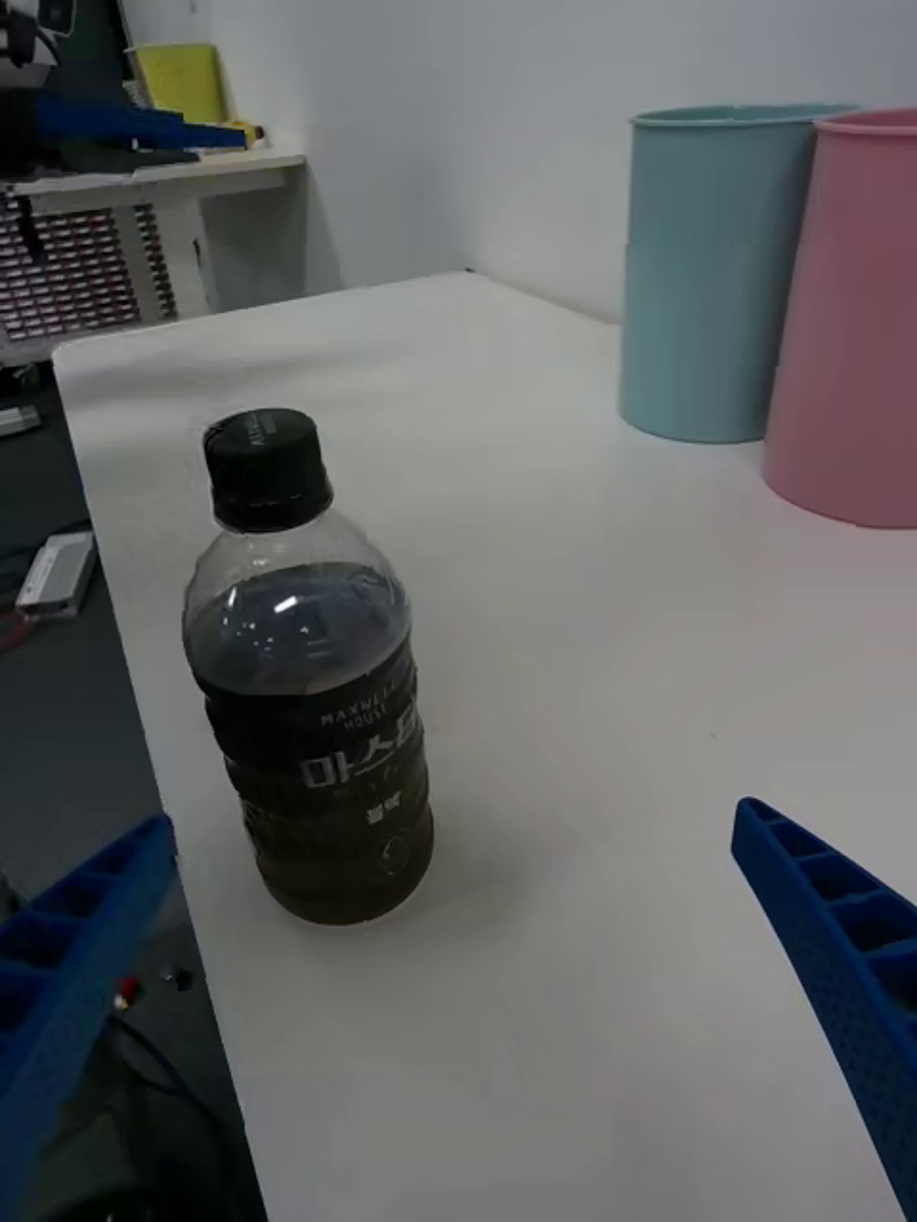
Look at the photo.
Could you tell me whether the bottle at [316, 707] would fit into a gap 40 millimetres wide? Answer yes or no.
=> No
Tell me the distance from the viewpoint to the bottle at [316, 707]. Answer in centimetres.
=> 21.2 centimetres
